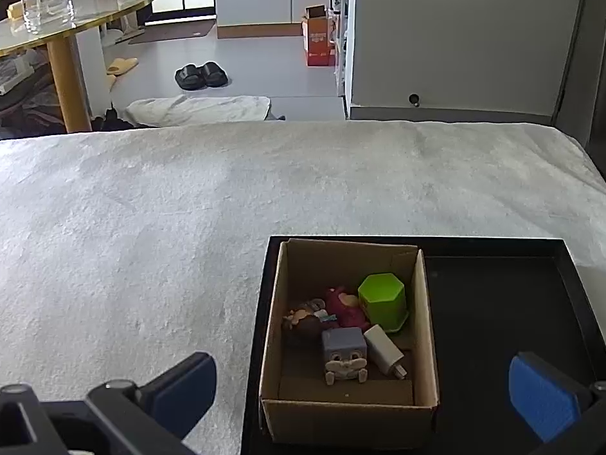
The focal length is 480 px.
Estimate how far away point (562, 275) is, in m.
0.630
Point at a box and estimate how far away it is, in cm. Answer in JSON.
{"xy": [383, 414], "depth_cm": 40.1}
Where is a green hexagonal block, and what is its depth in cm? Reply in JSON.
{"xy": [383, 295], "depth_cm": 51.3}
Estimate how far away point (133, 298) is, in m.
0.563
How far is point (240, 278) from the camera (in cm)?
60.4
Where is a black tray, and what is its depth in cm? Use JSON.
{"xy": [500, 297], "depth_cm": 60.1}
